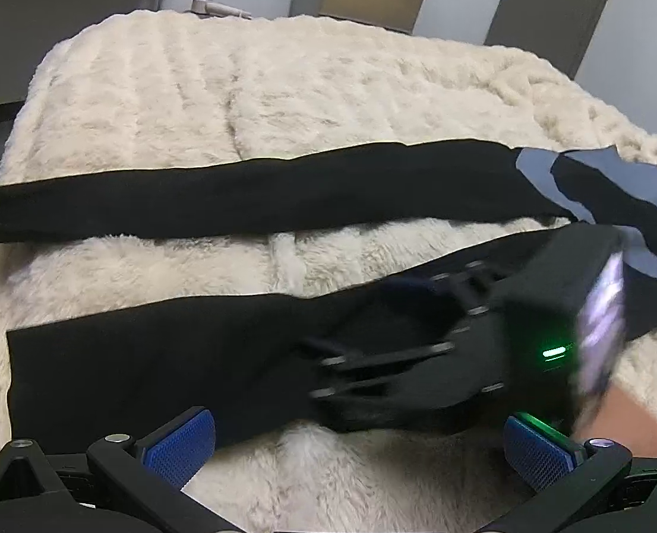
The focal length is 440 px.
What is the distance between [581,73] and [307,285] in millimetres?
2776

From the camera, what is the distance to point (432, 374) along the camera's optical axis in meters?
0.202

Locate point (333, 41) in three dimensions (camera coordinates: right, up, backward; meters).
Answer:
(0.004, 0.455, -0.822)

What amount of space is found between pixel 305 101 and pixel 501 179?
0.846 ft

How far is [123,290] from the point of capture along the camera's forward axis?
24.6cm

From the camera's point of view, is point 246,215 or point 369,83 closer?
point 246,215

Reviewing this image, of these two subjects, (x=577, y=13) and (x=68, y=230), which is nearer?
(x=68, y=230)

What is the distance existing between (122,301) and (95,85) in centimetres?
35.0

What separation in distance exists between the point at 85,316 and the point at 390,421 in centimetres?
17.0

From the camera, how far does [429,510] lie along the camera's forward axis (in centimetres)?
19.7

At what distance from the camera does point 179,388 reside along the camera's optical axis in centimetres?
21.1

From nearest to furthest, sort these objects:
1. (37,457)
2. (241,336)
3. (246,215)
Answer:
(37,457)
(241,336)
(246,215)

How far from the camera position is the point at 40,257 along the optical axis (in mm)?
253

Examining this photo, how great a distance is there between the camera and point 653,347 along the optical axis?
1.087ft

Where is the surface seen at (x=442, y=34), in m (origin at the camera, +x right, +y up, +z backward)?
(0.520, 1.130, -1.895)

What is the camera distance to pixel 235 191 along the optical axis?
1.153ft

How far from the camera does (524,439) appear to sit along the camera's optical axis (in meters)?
0.111

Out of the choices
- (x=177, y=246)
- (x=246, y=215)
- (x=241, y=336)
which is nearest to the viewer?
(x=241, y=336)

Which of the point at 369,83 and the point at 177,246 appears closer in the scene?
the point at 177,246

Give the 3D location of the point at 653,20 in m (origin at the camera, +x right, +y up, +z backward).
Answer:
(1.757, 1.454, -1.720)

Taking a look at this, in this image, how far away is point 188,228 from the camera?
30.4 centimetres

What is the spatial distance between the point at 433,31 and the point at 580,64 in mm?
1101

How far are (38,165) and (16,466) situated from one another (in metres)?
0.344
